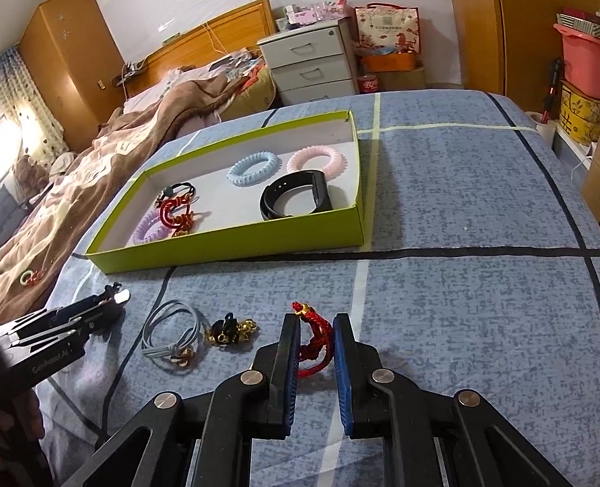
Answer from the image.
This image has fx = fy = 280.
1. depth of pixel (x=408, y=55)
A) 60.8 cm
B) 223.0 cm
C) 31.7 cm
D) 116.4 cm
D) 116.4 cm
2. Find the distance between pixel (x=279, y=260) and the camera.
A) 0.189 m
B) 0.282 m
A) 0.189 m
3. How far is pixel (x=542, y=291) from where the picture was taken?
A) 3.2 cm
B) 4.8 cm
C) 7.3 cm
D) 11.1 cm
D) 11.1 cm
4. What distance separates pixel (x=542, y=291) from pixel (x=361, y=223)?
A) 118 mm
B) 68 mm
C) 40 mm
A) 118 mm
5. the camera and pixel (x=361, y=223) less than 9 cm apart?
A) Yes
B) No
B) No
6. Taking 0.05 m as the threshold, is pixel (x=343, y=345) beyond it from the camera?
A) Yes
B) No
A) Yes
